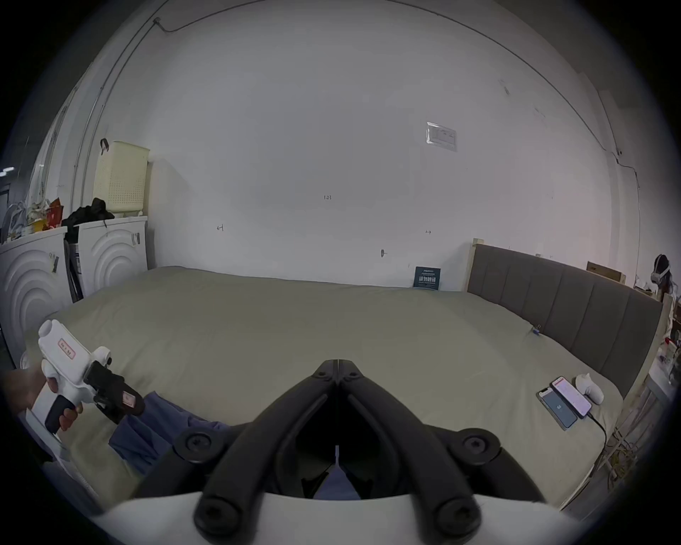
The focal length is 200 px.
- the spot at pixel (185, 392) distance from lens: 26 centimeters.
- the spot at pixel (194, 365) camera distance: 34 centimeters.
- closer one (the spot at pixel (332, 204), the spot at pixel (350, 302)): The spot at pixel (350, 302).
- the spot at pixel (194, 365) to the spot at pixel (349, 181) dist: 106 centimeters.
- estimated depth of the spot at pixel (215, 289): 80 centimeters.
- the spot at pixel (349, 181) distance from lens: 103 centimeters.
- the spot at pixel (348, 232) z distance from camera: 110 centimeters.
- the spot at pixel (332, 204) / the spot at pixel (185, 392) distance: 103 centimeters.
